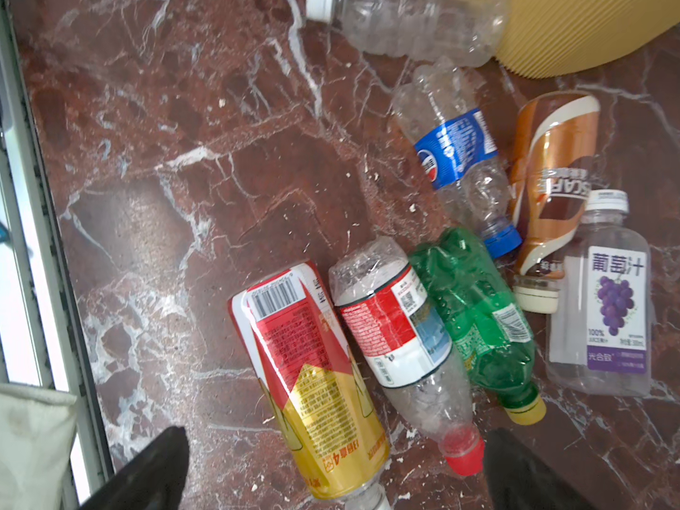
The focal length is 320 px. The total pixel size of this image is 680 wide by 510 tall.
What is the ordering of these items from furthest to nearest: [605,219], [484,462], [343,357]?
1. [605,219]
2. [343,357]
3. [484,462]

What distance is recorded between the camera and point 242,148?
278 millimetres

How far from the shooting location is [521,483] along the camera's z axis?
7.5cm

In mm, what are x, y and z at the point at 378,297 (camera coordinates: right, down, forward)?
(25, 26, 211)

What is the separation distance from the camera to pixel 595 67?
336mm

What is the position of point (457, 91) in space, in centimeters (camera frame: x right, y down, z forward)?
(9.5, -12.4, 26.4)

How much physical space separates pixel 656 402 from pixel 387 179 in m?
0.319

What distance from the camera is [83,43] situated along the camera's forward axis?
0.883ft

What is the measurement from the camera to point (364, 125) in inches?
11.60

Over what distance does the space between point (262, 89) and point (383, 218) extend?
15.3cm

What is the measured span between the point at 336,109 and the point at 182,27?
5.96 inches

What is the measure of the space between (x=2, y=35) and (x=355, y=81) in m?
0.298

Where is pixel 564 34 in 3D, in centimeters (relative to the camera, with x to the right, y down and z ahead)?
(18.3, -16.9, 26.9)

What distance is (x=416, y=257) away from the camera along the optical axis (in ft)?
0.844

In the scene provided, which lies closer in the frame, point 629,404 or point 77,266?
point 77,266

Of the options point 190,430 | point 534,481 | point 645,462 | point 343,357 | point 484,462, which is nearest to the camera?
point 534,481

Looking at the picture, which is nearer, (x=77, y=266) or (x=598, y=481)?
(x=77, y=266)

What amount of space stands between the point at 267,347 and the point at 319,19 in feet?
0.831

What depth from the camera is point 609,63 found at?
339 millimetres

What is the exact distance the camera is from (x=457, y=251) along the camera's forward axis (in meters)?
0.240

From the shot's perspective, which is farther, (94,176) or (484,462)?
(94,176)

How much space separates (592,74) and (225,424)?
1.528 ft

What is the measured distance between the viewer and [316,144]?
0.941 feet
